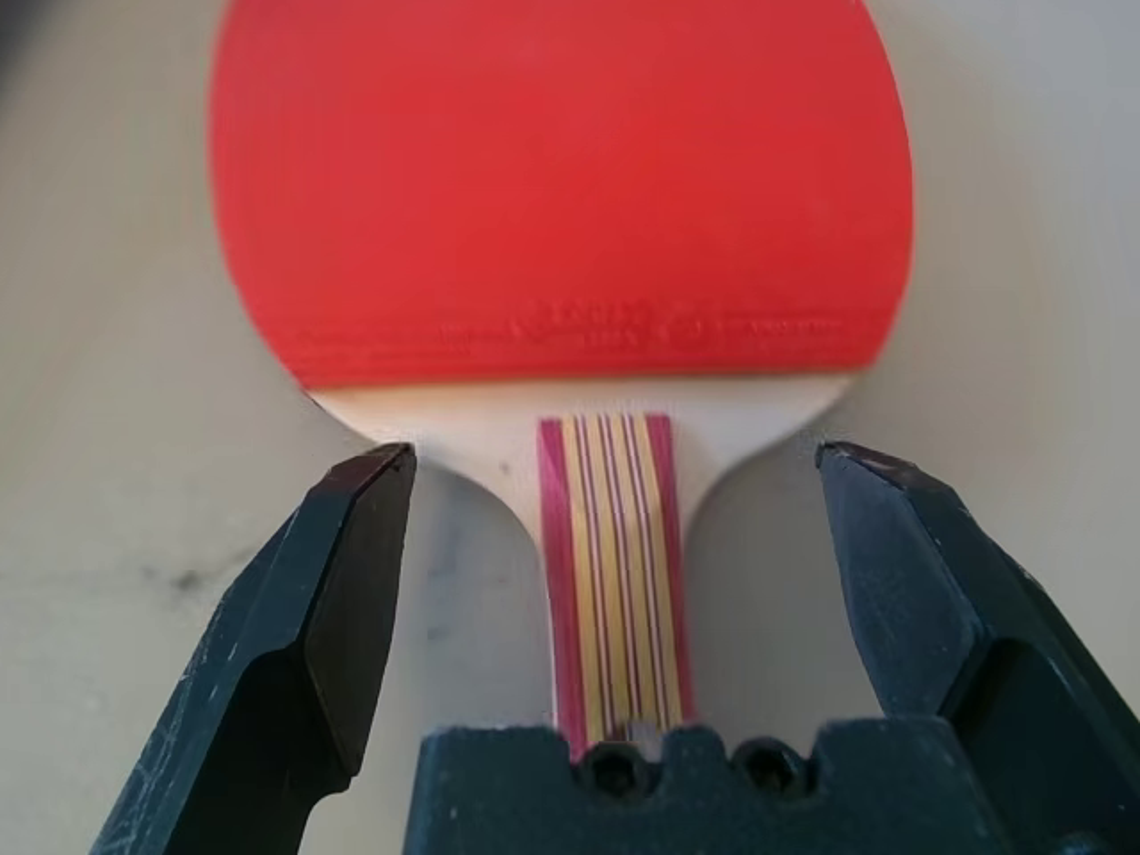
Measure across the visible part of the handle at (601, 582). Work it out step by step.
Real size ≈ 2.2 cm
Opposite edges: (548, 586), (681, 577)
Size in the image = sqrt((681 - 548)^2 + (586 - 577)^2) = 133 px
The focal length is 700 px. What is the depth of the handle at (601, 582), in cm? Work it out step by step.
Depth = focal length * real size / size in the image = 700 * 2.2 / 133 = 11.6 cm
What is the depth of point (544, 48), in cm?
13.3
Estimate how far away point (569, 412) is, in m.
0.124
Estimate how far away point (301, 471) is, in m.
0.139
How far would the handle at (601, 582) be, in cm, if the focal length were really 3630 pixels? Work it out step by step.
Depth = focal length * real size / size in the image = 3630 * 2.2 / 133 = 60.0 cm
